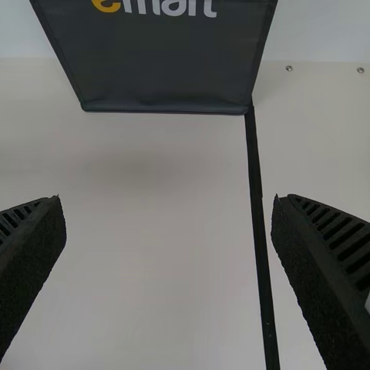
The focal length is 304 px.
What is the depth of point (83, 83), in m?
0.484
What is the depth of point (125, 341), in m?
0.386
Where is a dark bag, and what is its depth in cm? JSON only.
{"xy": [167, 69], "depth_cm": 45.6}
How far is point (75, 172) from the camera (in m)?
0.486
